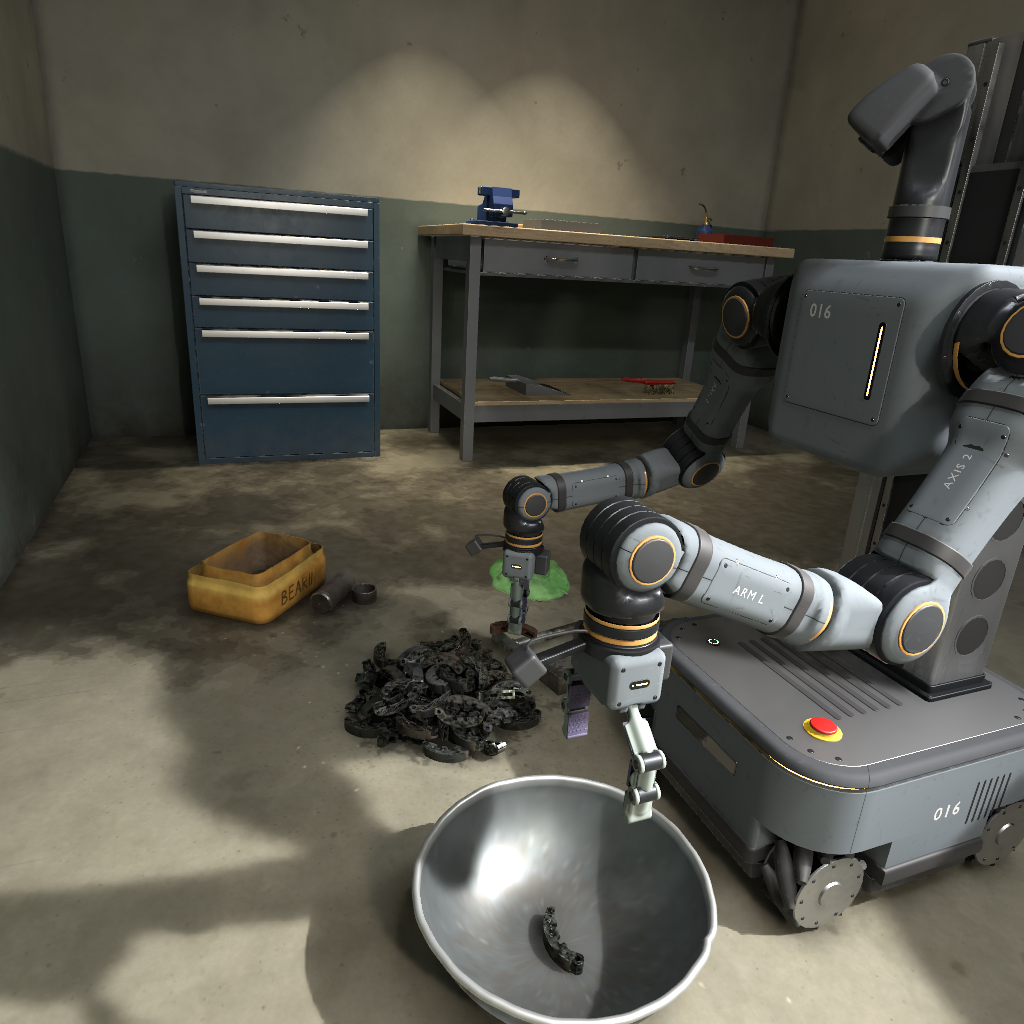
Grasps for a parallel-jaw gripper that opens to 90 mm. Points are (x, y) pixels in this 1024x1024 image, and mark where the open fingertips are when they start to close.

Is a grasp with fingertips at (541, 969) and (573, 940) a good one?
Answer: Yes

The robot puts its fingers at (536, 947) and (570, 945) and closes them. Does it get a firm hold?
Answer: Yes

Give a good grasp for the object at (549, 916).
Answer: [[543, 964], [565, 934]]

